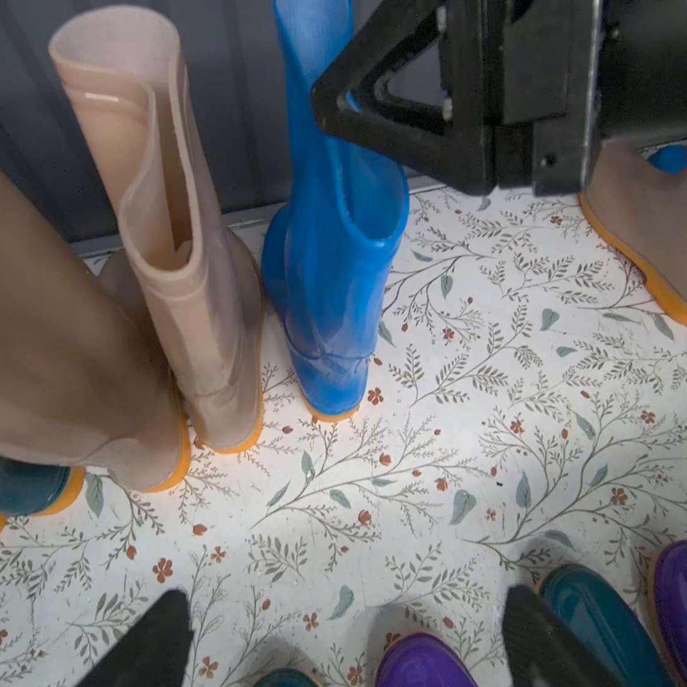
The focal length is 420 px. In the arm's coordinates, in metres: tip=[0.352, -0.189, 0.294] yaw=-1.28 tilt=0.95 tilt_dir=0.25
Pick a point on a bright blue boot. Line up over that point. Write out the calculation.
Bright blue boot: at (316, 267)
Going straight down, the gripper lands at: (325, 603)
Error right in the image ≈ -0.011 m
Error up in the image ≈ 0.146 m
Image right, in the arm's axes = (cos(yaw), sin(yaw)) = (cos(-1.28), sin(-1.28)) = (0.287, -0.958)
Image up, in the arm's axes = (-sin(yaw), cos(yaw)) = (0.958, 0.287)
Move = error right · image right + error up · image up = -0.011 · (0.287, -0.958) + 0.146 · (0.958, 0.287) = (0.137, 0.052) m
Target = tip + move = (0.352, -0.189) + (0.137, 0.052) = (0.489, -0.137) m
Length of the move = √(0.137² + 0.052²) = 0.147 m
Lined up before moving (within 0.02 m)? 0.147 ≥ 0.02, so no
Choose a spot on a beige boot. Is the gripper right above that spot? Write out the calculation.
Beige boot: at (114, 50)
Going straight down, the gripper lands at: (325, 603)
Error right in the image ≈ -0.109 m
Error up in the image ≈ 0.221 m
Image right, in the arm's axes = (cos(yaw), sin(yaw)) = (cos(-1.28), sin(-1.28)) = (0.287, -0.958)
Image up, in the arm's axes = (-sin(yaw), cos(yaw)) = (0.958, 0.287)
Move = error right · image right + error up · image up = -0.109 · (0.287, -0.958) + 0.221 · (0.958, 0.287) = (0.180, 0.168) m
Target = tip + move = (0.352, -0.189) + (0.180, 0.168) = (0.532, -0.021) m
Length of the move = √(0.180² + 0.168²) = 0.246 m
Lined up (within 0.02 m)? 0.246 ≥ 0.02, so no
